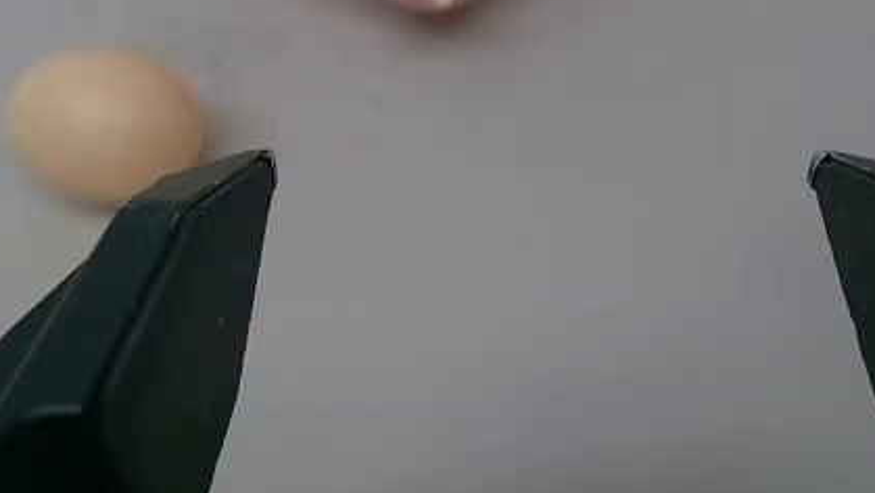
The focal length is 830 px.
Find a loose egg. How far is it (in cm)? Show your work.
Location: (107, 124)
Edge pixels: (23, 164), (184, 75)
Span in pixels = √((184 - 23)² + (164 - 75)²) = 184 px
Physical span ≈ 4.3 cm
Distance from the camera = focal length × physical span / span in pixels = 830 × 4.3 / 184 = 19.4 cm
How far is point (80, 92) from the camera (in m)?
0.19
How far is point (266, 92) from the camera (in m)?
0.23
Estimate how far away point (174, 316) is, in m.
0.07
